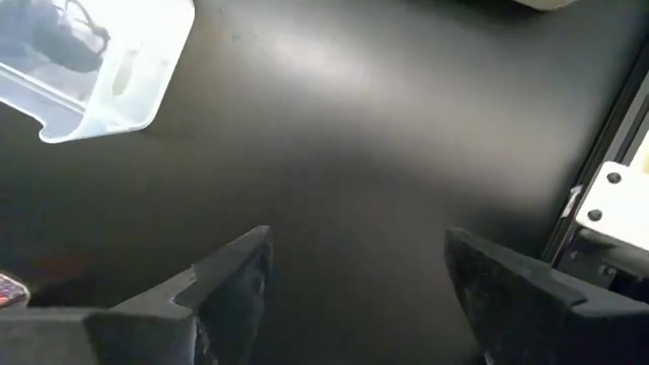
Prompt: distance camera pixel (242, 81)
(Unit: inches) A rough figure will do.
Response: 10 in

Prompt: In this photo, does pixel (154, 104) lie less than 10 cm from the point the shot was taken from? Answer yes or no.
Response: No

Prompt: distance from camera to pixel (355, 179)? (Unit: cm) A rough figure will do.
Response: 27 cm

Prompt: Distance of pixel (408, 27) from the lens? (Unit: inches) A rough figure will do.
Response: 10 in

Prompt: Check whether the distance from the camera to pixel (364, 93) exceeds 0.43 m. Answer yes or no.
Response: No

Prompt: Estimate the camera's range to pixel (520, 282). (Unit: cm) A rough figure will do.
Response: 7 cm

